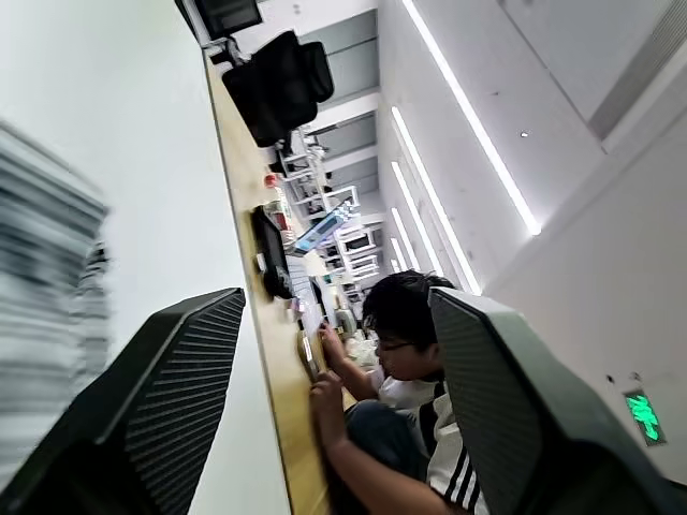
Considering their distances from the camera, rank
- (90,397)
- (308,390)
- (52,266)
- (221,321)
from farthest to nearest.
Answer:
1. (308,390)
2. (52,266)
3. (221,321)
4. (90,397)

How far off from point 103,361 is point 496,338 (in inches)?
9.62

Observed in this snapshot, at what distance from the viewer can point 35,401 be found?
16.5 cm

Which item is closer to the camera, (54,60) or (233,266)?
(54,60)

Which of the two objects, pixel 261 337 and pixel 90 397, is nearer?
pixel 90 397

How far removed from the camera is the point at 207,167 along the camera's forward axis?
1.744 feet

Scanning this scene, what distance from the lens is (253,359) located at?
465 mm

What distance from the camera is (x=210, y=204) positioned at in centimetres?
49.3

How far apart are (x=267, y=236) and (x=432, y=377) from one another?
490 mm

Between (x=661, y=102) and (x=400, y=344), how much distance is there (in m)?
2.32

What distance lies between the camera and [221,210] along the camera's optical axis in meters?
0.53

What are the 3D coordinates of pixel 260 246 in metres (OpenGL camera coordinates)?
(-0.169, 0.064, -0.679)

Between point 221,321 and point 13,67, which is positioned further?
point 13,67

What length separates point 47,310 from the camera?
0.19 m

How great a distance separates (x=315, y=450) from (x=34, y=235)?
1.823 feet

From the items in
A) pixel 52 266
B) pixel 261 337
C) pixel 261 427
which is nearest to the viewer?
pixel 52 266

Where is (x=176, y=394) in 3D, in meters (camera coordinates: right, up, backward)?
(-0.033, -0.024, -0.066)

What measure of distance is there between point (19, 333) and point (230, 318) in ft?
0.52

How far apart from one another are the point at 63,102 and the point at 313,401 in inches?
23.89

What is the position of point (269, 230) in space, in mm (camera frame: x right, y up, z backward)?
(-155, 101, -706)

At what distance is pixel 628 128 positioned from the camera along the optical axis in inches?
86.54

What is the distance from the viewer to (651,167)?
6.474 feet

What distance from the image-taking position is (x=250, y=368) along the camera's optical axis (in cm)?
44.7
